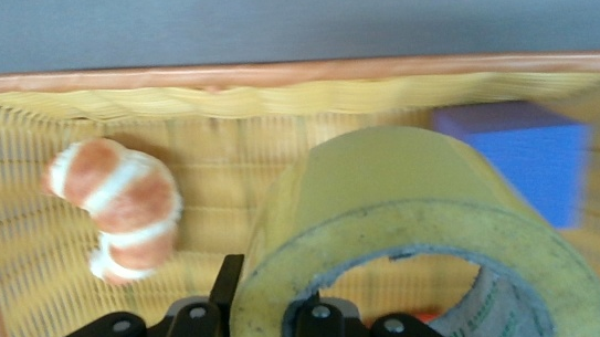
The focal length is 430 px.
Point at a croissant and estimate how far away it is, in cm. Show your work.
Pixel: (120, 202)
Edge pixels: (87, 141), (156, 268)
Apparent size = √((156 − 87)² + (268 − 141)²) = 145 px
True size ≈ 9.2 cm
Distance from the camera = focal length × true size ÷ apparent size = 430 × 9.2 ÷ 145 = 27.3 cm
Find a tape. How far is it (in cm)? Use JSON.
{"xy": [402, 186], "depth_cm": 11.1}
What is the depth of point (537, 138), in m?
0.224
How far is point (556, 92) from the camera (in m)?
0.249
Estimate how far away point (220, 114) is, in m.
0.282
